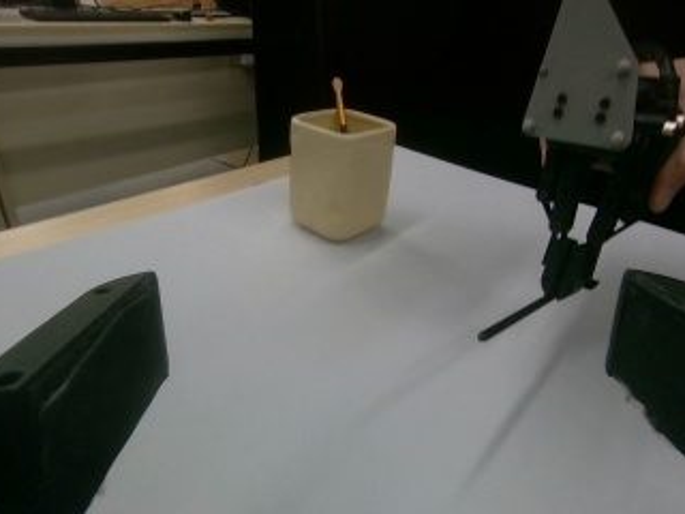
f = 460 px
Range to the surface at [429, 127]?
Answer:
116.0 cm
Given 30 cm, is the surface at [307, 258] nearer the camera than that? Yes or no?
Answer:
no
Identify whichever of the surface at [168, 48] and the surface at [223, 335] lies farther from the camera.
Answer:
the surface at [168, 48]
Range to the surface at [634, 155]?
Answer:
26.9 cm
How far off is the surface at [48, 290] from whoever took this picture?
Answer:
35.9 cm
